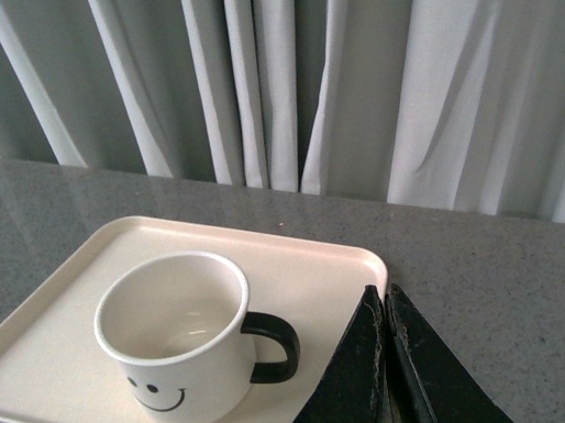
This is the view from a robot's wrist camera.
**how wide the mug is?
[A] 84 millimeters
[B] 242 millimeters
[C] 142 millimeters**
A

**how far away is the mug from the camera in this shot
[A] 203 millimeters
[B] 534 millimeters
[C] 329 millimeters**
C

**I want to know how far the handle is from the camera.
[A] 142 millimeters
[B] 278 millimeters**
B

